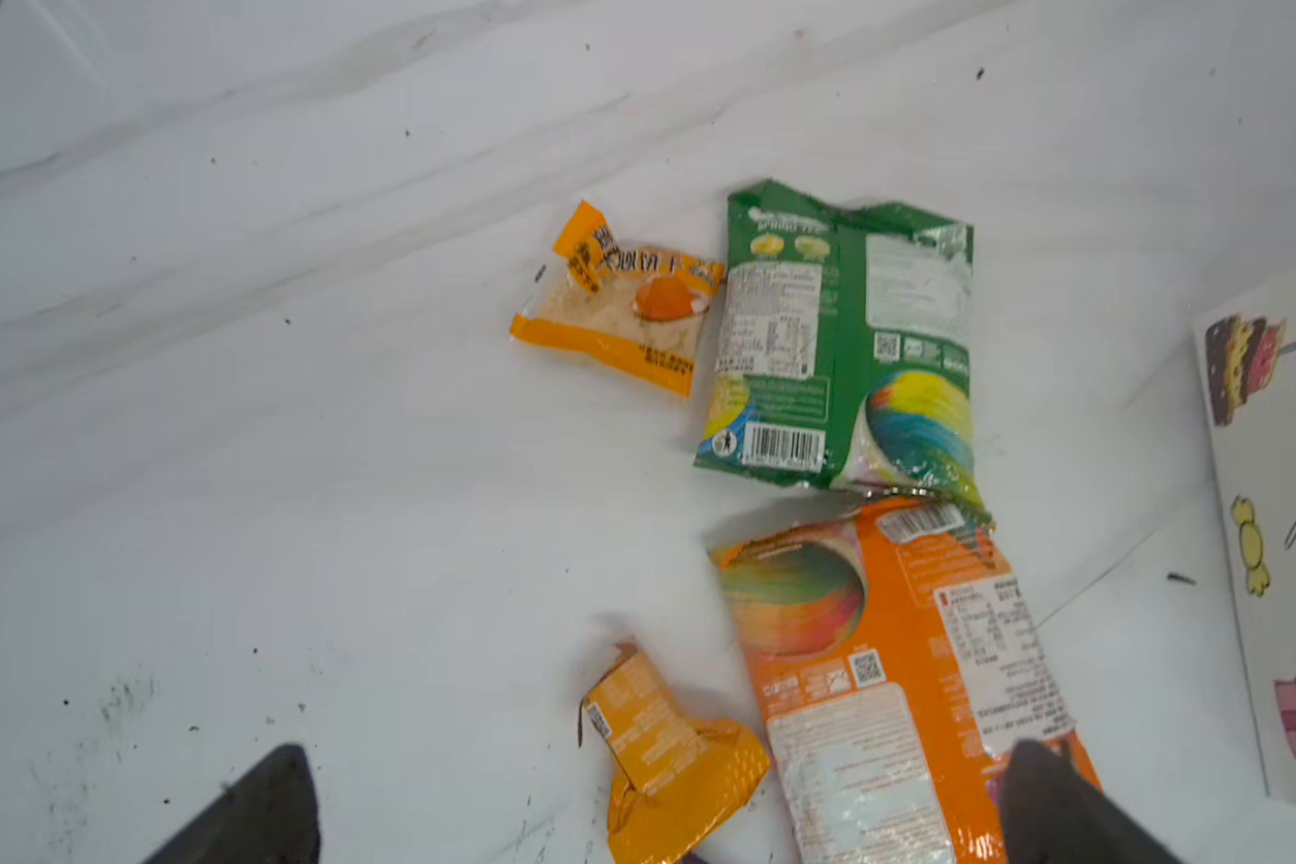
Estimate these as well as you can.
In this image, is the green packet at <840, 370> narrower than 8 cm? no
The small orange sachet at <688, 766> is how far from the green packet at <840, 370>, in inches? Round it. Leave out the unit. 7
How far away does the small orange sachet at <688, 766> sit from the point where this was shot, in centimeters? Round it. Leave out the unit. 28
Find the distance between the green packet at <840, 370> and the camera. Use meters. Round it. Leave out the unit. 0.33
